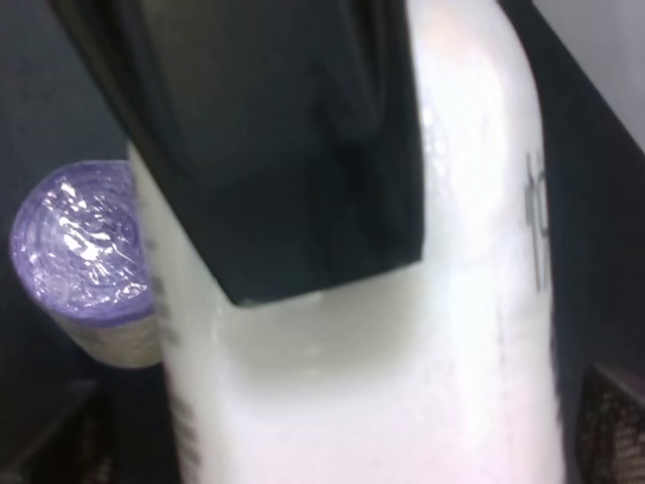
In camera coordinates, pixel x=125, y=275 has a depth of twenty-one centimetres.
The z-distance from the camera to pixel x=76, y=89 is thirty-seven centimetres.
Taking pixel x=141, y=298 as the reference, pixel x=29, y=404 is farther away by nine centimetres.
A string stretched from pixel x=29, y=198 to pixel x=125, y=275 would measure four centimetres.
